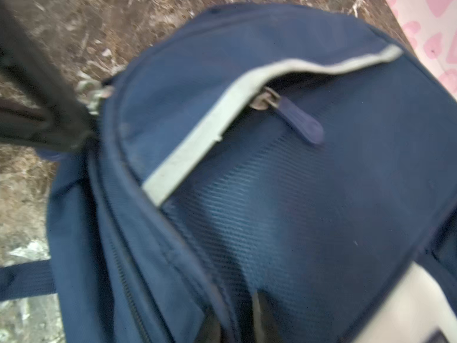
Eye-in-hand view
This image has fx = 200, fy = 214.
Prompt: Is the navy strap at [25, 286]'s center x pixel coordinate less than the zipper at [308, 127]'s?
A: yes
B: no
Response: A

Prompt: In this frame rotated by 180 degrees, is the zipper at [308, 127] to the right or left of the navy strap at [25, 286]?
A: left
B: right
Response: A

